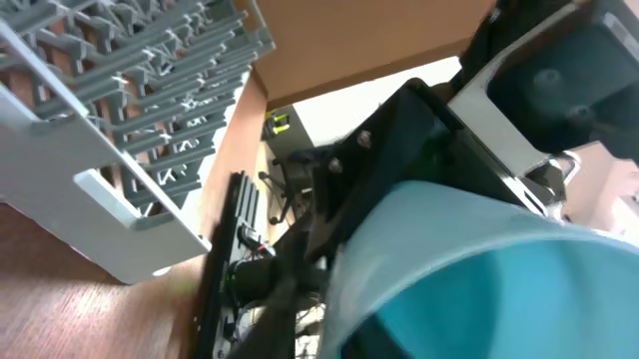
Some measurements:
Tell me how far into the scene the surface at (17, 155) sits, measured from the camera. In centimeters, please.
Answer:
Estimated at 20.7cm.
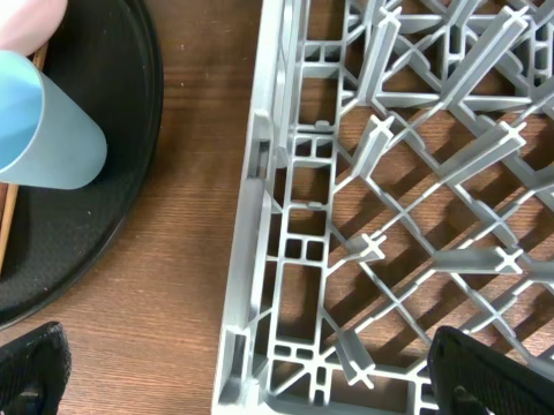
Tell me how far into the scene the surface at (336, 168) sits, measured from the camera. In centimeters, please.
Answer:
Estimated at 25.8cm.
